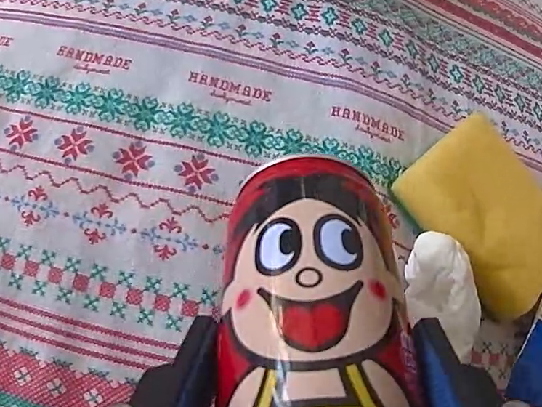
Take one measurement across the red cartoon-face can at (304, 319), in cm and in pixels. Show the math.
True span ~ 4.3 cm
Edges: (222, 324), (405, 315)
Span in the image = sqrt((405 - 222)**2 + (324 - 315)**2) = 183 px
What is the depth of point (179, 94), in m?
0.193
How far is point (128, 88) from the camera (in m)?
0.187
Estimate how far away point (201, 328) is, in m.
0.105
